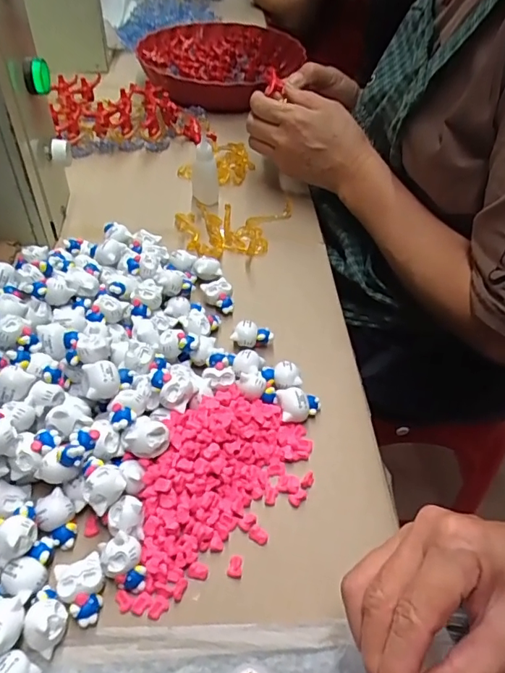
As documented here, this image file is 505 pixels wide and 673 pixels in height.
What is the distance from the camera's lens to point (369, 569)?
9.64 inches

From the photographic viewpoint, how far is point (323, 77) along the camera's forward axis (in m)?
0.55

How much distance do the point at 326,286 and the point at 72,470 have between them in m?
0.29

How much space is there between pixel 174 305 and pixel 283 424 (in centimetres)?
13.9

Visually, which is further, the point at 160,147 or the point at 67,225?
the point at 160,147

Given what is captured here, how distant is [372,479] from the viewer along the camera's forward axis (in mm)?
353

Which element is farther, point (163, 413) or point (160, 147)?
point (160, 147)

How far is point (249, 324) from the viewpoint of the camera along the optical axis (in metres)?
0.41

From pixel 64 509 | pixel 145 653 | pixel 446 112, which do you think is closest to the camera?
pixel 145 653

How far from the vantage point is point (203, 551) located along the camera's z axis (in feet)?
1.02

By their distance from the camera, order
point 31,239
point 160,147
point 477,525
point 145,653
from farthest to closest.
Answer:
point 160,147
point 31,239
point 145,653
point 477,525

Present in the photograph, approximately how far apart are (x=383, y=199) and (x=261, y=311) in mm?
160

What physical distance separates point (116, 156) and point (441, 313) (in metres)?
0.43

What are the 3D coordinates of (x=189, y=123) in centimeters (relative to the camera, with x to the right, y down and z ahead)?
(-8.0, -27.2, 64.1)

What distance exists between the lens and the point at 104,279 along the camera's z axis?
44.8 cm

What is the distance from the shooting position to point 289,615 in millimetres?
292

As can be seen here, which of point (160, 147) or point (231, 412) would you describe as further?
point (160, 147)

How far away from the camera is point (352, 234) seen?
0.54 meters

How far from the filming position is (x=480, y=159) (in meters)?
0.40

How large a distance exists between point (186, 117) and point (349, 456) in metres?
0.48

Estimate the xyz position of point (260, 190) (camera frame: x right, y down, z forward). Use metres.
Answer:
(0.009, -0.174, 0.597)

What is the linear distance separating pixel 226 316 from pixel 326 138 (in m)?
0.21

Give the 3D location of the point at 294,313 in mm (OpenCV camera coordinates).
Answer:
(39, -21, 458)
